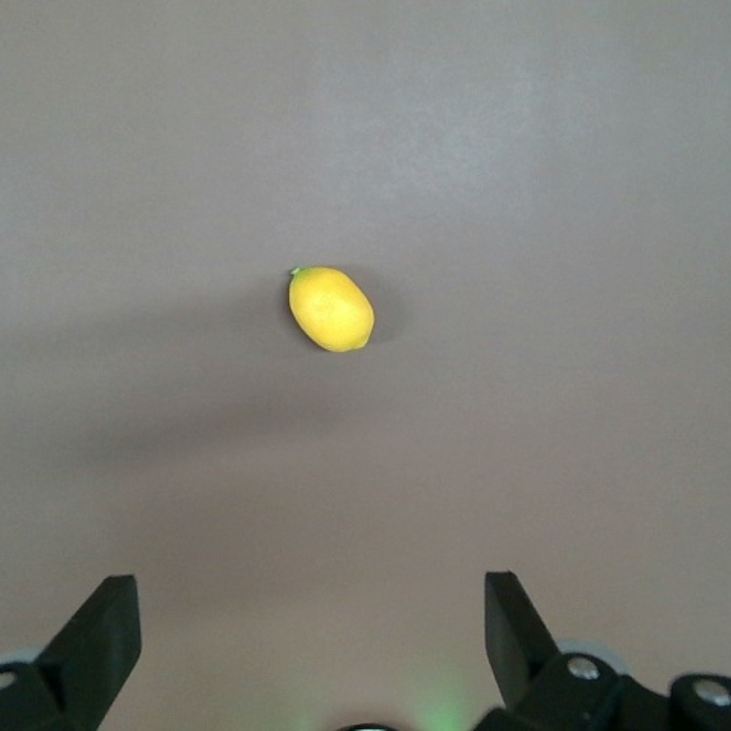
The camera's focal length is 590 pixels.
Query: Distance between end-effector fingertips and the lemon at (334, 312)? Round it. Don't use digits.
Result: Thirty-eight centimetres.
